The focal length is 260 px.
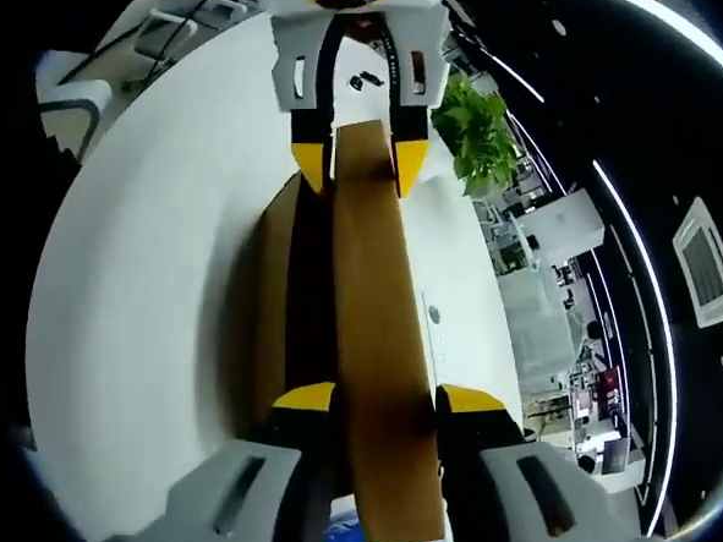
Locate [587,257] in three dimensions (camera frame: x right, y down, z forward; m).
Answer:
(4.609, -0.276, 3.776)

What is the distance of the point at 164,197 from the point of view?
20.8 cm

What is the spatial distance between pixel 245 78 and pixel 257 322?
0.437 meters

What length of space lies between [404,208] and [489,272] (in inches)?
21.11

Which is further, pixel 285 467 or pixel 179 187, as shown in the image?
pixel 179 187

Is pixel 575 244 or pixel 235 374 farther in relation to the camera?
pixel 575 244

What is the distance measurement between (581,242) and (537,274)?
4.436 metres

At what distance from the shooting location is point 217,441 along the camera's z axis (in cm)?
16.7

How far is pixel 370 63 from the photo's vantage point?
0.966 meters

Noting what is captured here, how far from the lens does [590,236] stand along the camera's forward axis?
11.389 ft

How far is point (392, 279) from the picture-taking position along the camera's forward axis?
122 millimetres

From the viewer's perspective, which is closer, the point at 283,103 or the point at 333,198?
the point at 283,103

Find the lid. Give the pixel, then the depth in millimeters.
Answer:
(372, 278), 123 millimeters

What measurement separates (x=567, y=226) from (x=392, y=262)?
5458 mm

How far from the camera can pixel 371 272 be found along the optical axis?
125 mm

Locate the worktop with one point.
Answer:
(152, 241)

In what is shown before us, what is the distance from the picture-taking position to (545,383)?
6.970 feet

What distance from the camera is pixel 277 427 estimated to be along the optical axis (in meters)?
0.072

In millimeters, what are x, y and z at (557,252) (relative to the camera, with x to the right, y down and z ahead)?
(3818, -362, 3999)

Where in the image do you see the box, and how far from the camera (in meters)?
(280,290), 0.183 meters

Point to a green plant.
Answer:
(482, 131)
